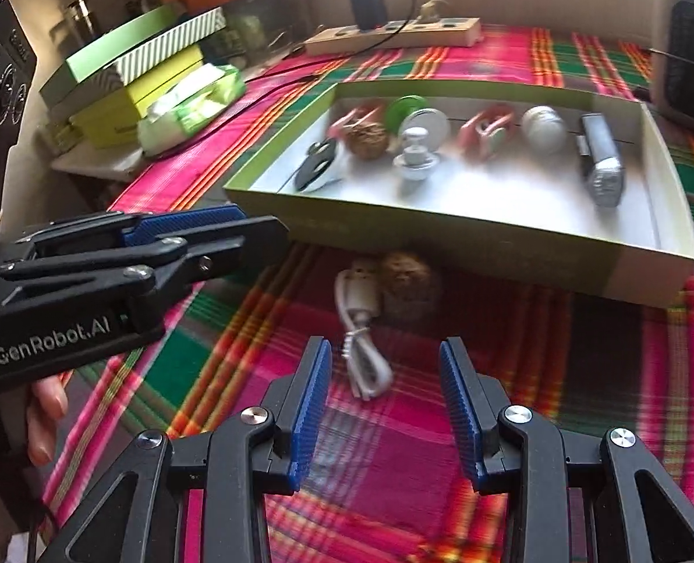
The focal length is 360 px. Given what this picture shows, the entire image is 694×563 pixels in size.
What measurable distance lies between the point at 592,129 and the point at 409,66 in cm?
24.6

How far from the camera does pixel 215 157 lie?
31.5 centimetres

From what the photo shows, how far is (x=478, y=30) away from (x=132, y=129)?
0.52 metres

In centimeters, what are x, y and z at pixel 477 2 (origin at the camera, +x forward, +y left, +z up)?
(41.9, -20.1, 45.2)

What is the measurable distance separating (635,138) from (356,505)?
0.905 ft

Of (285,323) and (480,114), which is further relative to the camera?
(480,114)

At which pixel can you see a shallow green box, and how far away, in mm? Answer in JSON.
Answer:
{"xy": [430, 224], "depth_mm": 143}

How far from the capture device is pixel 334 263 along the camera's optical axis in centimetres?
18.7

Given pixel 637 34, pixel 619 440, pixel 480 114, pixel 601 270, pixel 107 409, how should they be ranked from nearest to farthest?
pixel 619 440 < pixel 601 270 < pixel 107 409 < pixel 480 114 < pixel 637 34

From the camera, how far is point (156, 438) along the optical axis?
0.232ft

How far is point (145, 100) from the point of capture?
39.8 cm

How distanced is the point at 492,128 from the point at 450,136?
0.04 m

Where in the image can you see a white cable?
[364, 331]

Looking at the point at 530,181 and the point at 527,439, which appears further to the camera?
the point at 530,181

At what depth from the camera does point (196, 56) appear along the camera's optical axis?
441 millimetres

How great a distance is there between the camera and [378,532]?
0.10 metres

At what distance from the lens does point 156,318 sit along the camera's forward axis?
0.08 metres

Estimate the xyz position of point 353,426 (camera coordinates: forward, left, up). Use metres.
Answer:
(0.132, -0.002, -0.057)

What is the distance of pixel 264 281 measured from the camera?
0.19m
